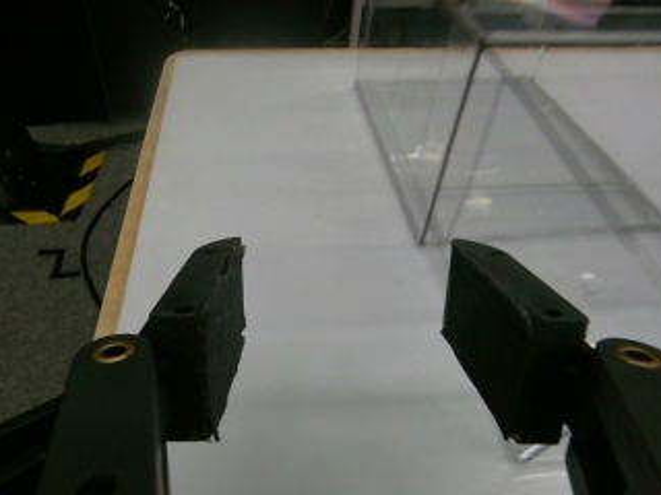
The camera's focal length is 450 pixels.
Query: Depth reading at the surface at (228, 190) in inches?
Result: about 10.5 inches
Query: Under 13 inches from the camera, the surface at (358, 351)? Yes or no?
Result: yes
Query: Is the surface at (21, 130) less than 20 inches out from the lens? Yes or no?
Result: no
Query: What's the z-distance of the surface at (209, 182) from the camera in inches?
Result: about 10.6 inches
Query: What distance separates the surface at (3, 174) from the camera in inches?
Result: about 44.1 inches
Query: Find the depth of the surface at (597, 289). Use inches.
Result: about 9.3 inches
Query: Taking depth into account, what's the distance between the surface at (358, 351) and the surface at (364, 238) in inches?
Result: about 2.8 inches
Query: Tell me how far into the scene the surface at (364, 238) sits, measured from the camera. Use inches.
Result: about 9.8 inches
